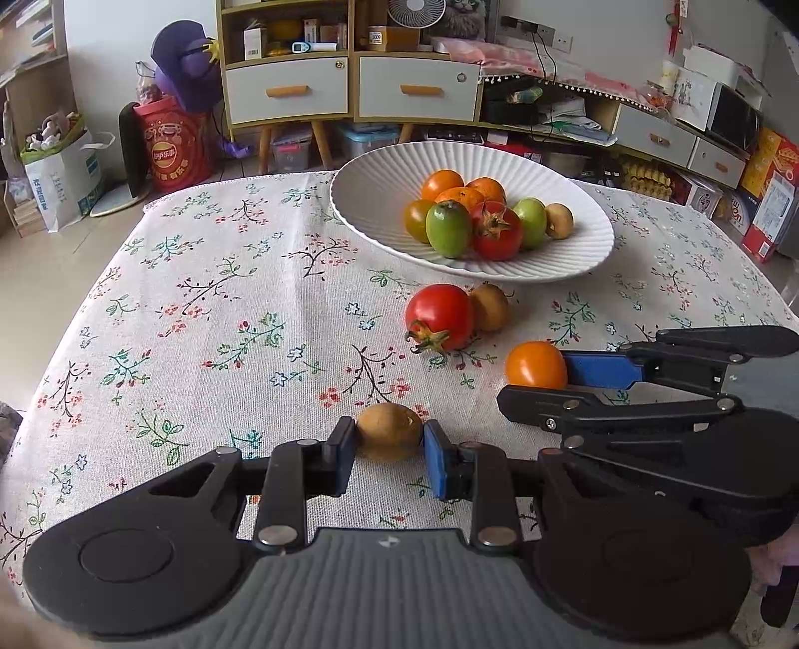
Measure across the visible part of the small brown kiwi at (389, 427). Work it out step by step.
True span ≈ 2.4 cm
Edge pixels: (387, 402), (394, 461)
Apparent span = sqrt((394 - 387)^2 + (461 - 402)^2) = 59 px
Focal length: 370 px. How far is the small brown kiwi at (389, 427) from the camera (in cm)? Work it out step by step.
Depth = focal length * true span / apparent span = 370 * 2.4 / 59 = 15.1 cm
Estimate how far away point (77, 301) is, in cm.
71.6
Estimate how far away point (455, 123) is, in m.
1.016
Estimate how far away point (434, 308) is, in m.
0.187
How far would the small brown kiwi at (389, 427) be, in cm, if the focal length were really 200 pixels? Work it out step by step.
Depth = focal length * true span / apparent span = 200 * 2.4 / 59 = 8.1 cm
